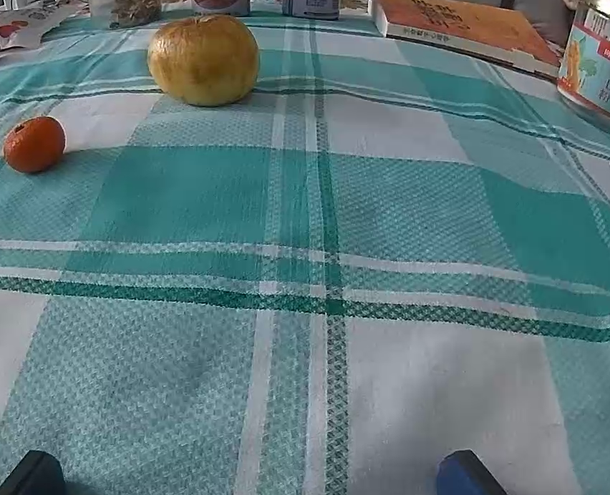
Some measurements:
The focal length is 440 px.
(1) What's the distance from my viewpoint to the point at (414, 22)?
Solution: approx. 40.1 cm
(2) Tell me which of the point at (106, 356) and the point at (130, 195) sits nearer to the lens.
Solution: the point at (106, 356)
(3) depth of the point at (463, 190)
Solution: approx. 20.5 cm
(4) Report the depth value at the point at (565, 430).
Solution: approx. 11.6 cm
